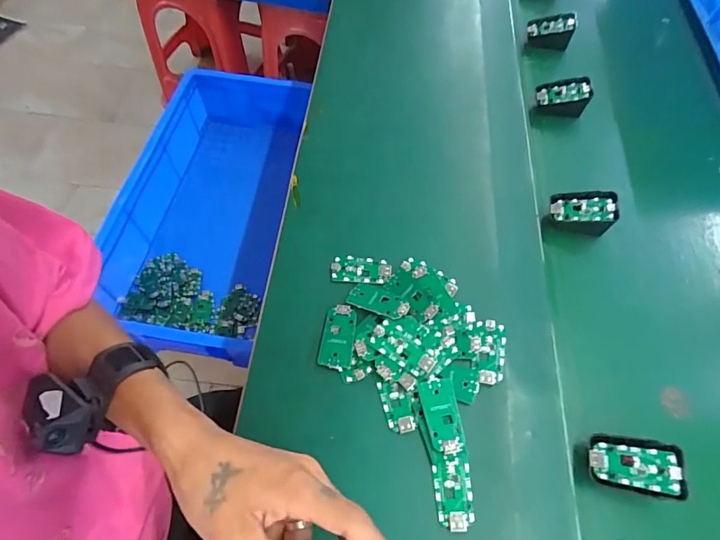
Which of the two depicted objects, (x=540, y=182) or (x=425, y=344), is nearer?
(x=425, y=344)

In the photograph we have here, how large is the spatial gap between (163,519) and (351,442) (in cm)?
22.9

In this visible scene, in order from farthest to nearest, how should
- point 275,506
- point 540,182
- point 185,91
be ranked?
point 185,91, point 540,182, point 275,506

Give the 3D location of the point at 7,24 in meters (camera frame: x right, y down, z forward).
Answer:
(-1.514, -1.052, 1.862)

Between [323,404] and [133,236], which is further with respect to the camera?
[133,236]

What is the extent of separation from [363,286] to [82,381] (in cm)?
26.1

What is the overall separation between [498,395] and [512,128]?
323mm

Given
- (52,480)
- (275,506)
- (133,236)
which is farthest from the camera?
(133,236)

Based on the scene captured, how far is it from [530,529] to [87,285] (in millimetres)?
416

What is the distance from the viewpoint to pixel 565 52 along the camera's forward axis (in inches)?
26.93

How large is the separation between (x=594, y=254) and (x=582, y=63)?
315 millimetres

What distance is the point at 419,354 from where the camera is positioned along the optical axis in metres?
0.41

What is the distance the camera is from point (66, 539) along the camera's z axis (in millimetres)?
346

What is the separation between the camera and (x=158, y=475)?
0.45 m

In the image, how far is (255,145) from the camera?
1137 millimetres

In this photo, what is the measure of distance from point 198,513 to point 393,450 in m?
0.18

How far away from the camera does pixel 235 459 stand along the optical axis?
0.884 feet

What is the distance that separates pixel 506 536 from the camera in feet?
1.14

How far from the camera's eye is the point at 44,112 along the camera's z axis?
5.562 ft

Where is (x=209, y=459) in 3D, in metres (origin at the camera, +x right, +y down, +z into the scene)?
(-0.093, 0.117, 0.268)

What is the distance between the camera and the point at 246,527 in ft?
0.83

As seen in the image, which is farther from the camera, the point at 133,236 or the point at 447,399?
the point at 133,236

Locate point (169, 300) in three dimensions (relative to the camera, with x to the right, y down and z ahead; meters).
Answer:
(-0.378, 0.060, 0.859)
